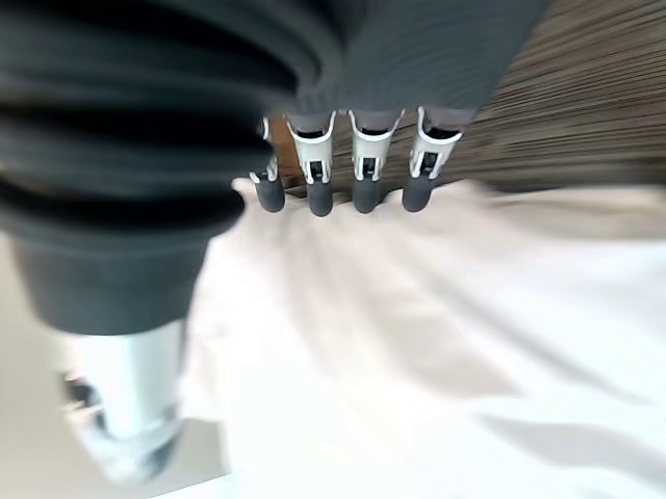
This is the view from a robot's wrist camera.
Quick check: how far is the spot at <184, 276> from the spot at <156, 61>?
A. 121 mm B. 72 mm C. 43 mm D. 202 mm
C. 43 mm
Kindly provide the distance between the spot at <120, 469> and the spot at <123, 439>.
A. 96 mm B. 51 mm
B. 51 mm
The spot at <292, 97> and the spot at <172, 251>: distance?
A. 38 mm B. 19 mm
A. 38 mm
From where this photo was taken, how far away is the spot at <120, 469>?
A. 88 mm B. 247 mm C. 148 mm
C. 148 mm
